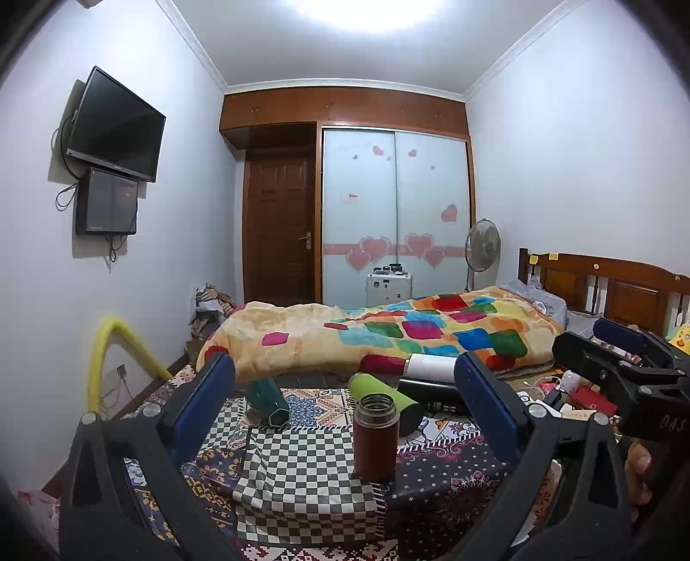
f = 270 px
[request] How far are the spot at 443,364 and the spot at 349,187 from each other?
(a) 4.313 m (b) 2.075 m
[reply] (b) 2.075 m
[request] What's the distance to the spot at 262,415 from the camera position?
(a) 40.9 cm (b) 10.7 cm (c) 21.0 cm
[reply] (a) 40.9 cm
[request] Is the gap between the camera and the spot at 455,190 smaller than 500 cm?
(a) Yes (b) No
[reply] (a) Yes
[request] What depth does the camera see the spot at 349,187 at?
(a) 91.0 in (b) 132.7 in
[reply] (a) 91.0 in
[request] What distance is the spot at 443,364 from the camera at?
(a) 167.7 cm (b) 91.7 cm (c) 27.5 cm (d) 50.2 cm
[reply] (d) 50.2 cm
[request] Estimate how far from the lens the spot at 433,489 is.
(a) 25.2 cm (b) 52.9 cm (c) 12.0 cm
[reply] (a) 25.2 cm
